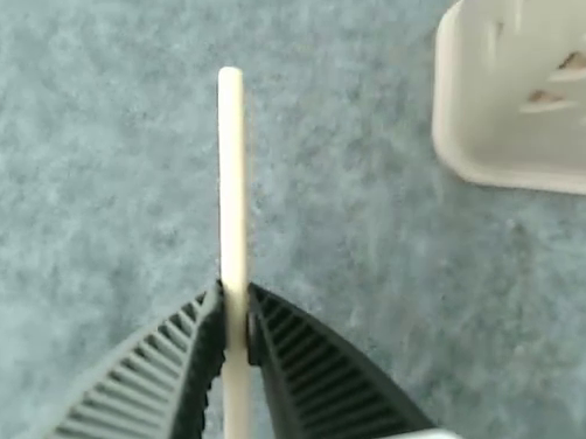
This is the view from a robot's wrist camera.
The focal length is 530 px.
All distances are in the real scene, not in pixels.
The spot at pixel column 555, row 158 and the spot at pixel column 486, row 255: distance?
About 3.6 centimeters.
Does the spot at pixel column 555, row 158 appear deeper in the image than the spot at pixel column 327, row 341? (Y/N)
Y.
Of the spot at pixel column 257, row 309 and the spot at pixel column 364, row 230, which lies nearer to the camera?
The spot at pixel column 257, row 309 is nearer.
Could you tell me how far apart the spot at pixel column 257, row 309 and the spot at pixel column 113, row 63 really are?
Looks like 12.3 centimeters.
